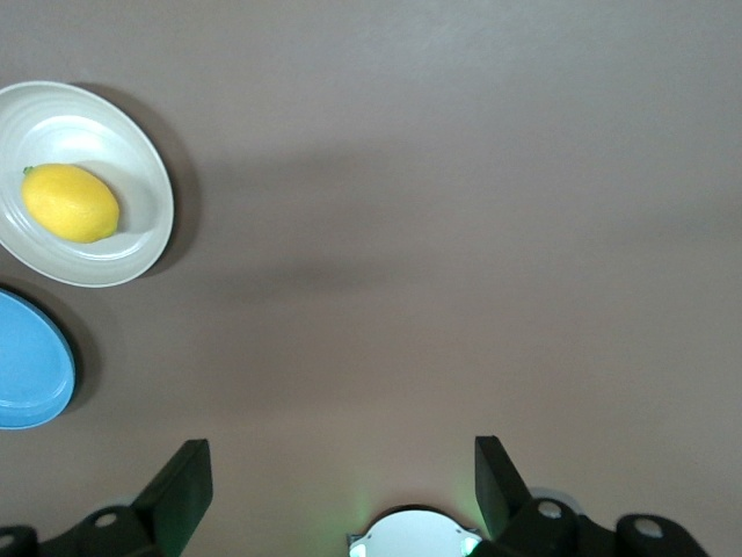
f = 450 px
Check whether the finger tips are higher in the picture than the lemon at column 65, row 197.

No

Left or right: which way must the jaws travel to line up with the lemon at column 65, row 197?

Left

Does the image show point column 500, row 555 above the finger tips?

No

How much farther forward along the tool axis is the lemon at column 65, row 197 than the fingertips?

9.8 in

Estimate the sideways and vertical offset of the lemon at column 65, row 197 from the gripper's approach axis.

Left: 10.3 in, up: 4.2 in

